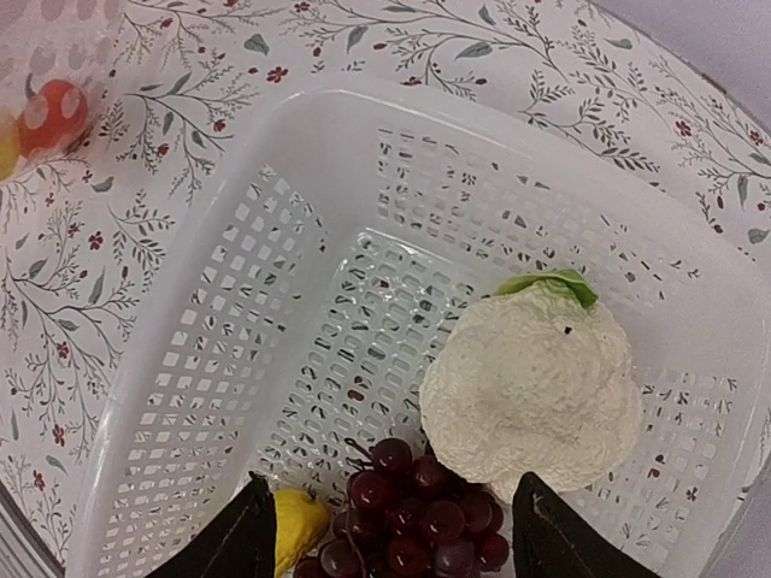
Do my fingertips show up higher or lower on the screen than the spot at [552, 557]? higher
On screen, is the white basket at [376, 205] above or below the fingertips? above
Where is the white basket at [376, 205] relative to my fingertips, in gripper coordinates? 0.7 cm to the left, 3.2 cm up, 16.0 cm forward
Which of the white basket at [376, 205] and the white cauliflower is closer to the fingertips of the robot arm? the white cauliflower
